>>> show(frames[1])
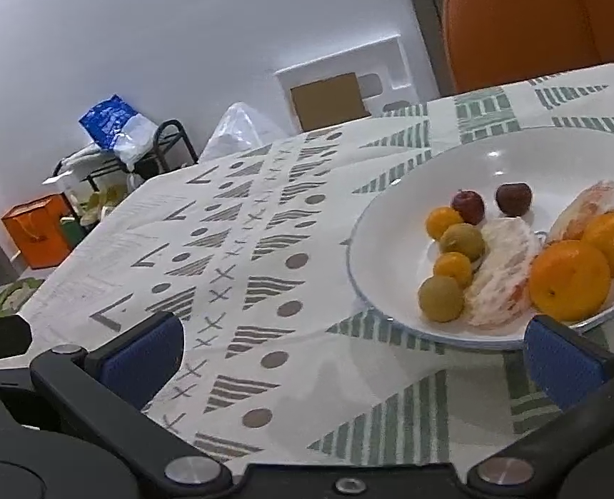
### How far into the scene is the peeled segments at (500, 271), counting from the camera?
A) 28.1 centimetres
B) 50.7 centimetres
A)

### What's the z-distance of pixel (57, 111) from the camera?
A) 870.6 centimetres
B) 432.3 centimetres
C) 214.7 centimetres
C)

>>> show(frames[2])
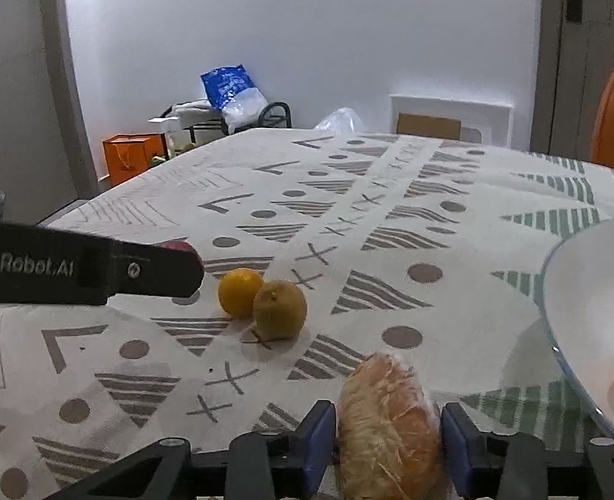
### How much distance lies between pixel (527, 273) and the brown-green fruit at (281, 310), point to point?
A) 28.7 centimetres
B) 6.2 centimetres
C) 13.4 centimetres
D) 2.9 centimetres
C)

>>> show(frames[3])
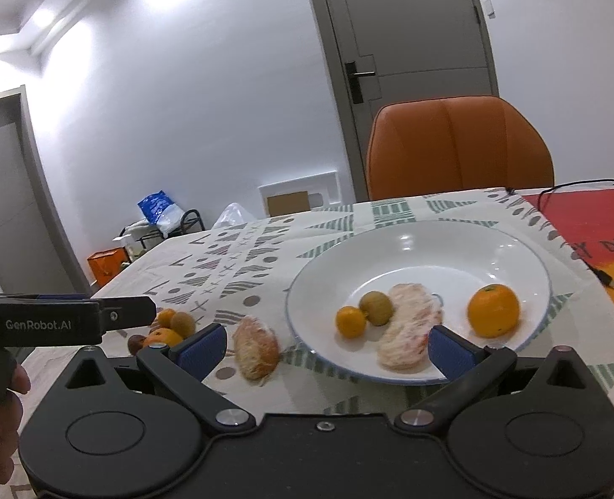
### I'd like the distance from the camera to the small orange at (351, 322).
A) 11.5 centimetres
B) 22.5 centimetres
B)

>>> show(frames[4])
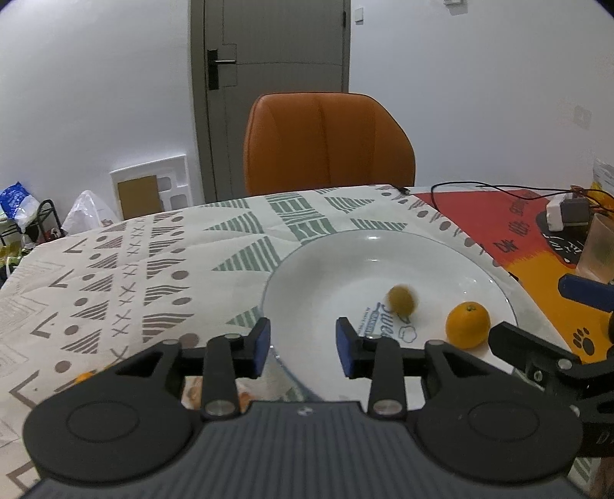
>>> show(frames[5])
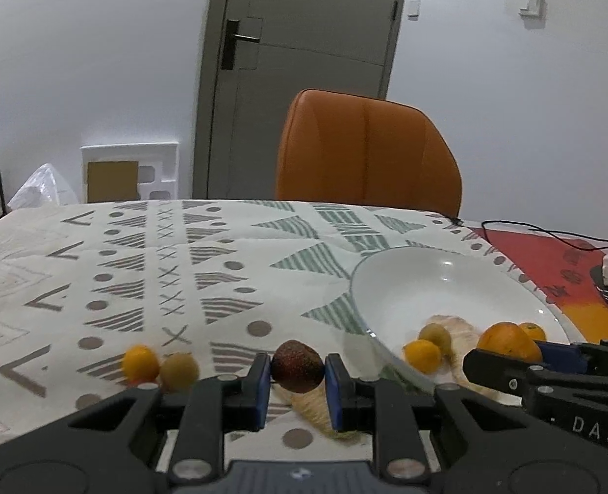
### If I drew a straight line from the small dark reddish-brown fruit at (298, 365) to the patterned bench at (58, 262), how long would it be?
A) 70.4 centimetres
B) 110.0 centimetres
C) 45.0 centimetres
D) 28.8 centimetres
D)

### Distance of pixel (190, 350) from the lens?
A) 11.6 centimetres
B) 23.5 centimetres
B)

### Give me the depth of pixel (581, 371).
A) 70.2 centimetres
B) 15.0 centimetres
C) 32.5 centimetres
B)

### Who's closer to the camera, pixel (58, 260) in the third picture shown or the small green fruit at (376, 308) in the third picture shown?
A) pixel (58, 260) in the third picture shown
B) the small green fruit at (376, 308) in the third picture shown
B)

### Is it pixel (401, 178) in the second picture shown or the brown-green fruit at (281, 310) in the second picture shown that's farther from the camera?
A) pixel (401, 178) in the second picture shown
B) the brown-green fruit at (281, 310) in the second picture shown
A)

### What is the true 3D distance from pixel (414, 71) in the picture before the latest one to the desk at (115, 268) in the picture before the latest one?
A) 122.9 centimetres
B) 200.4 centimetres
A)

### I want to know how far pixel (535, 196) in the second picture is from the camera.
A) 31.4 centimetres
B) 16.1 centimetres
A)

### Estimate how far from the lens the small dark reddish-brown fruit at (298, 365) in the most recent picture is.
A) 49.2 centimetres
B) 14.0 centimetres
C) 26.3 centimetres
B)

